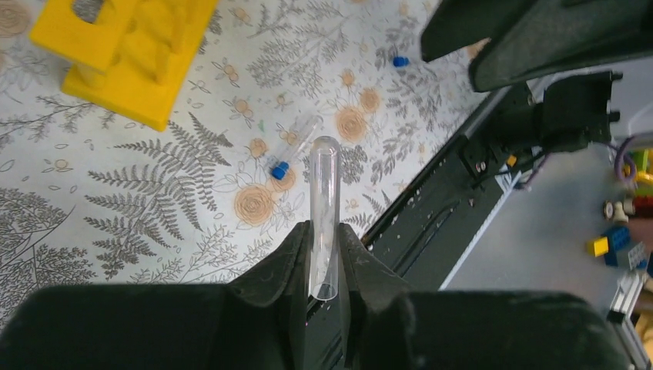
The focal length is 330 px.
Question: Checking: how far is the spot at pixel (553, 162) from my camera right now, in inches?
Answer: approximately 22.6 inches

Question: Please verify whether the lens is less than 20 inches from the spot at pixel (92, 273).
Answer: yes

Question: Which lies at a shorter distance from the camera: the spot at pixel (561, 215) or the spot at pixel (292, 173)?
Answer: the spot at pixel (292, 173)

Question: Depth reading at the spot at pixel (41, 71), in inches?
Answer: approximately 10.1 inches

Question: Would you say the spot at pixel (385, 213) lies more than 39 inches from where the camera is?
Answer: no

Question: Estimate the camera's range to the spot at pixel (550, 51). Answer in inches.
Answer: approximately 4.4 inches

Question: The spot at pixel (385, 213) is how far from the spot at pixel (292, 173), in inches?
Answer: approximately 5.2 inches

